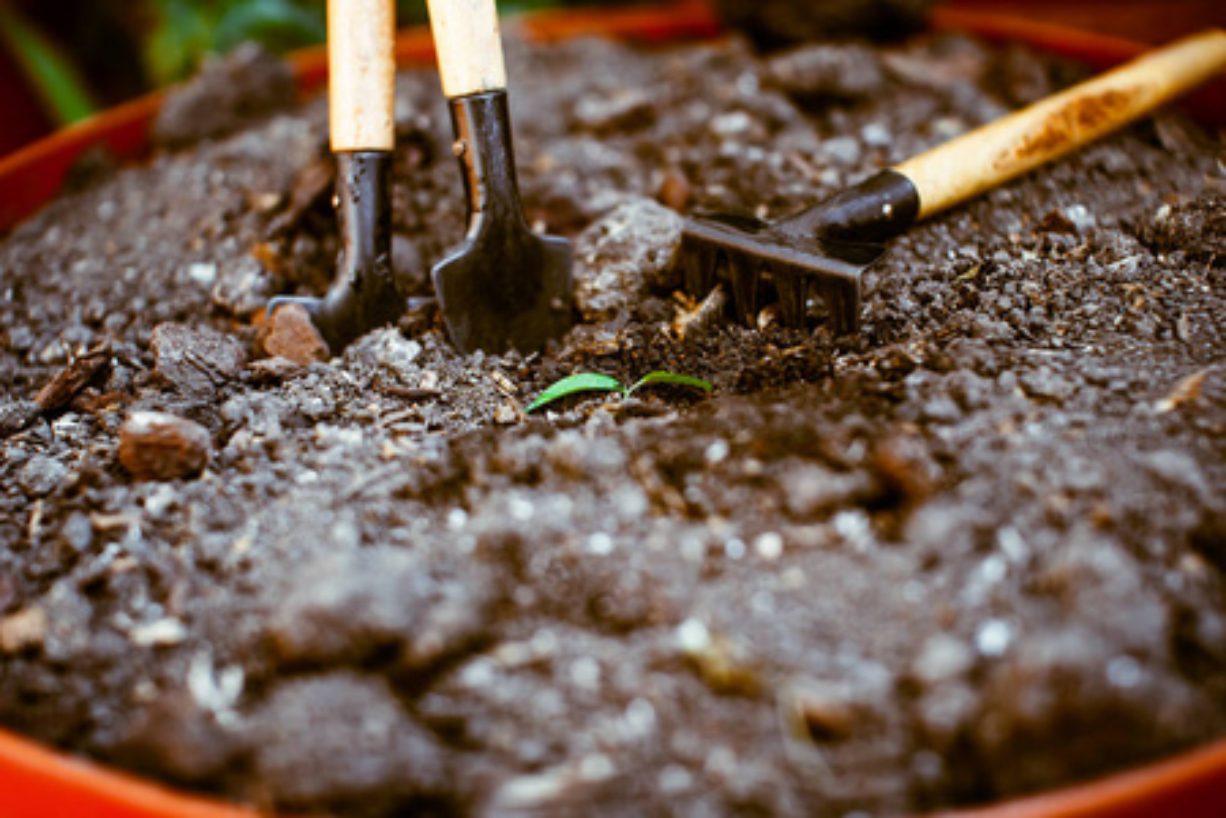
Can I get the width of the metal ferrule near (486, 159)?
about 1.3 cm
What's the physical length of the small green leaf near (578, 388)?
about 2.1 cm
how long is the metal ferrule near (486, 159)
about 3.3 cm
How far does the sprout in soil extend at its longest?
about 4.1 cm
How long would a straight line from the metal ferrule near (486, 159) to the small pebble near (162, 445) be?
about 10.6 cm
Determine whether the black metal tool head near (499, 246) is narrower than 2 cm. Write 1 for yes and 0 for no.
0
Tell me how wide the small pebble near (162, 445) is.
about 1.9 cm
